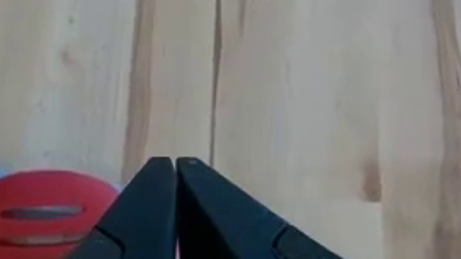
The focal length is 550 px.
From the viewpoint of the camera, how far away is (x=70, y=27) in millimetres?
287

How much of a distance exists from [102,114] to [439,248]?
180 mm

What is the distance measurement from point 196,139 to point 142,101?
0.112ft

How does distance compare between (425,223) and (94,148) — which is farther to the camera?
(425,223)

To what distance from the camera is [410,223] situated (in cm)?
29.9

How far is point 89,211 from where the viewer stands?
0.248 metres

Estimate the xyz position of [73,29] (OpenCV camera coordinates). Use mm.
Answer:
(-84, -53, 287)

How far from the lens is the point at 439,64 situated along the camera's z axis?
1.048 feet

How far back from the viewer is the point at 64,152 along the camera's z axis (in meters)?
0.274

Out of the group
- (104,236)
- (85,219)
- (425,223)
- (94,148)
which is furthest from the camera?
(425,223)

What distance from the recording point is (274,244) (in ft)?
0.245

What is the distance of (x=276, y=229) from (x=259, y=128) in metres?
0.216

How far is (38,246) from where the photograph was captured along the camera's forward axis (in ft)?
0.803

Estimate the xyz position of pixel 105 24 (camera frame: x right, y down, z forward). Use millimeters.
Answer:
(-67, -56, 291)

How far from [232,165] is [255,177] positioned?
1.3 cm

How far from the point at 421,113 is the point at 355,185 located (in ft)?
0.176

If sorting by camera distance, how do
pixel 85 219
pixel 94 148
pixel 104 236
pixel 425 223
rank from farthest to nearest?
pixel 425 223, pixel 94 148, pixel 85 219, pixel 104 236

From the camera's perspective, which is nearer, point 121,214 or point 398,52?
point 121,214

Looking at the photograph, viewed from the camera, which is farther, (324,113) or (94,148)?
(324,113)

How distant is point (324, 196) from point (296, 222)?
0.019 metres

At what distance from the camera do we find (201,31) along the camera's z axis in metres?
0.299

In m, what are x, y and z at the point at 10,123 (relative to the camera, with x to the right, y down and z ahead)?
(-0.113, -0.003, 0.272)

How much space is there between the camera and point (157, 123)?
28.6 cm
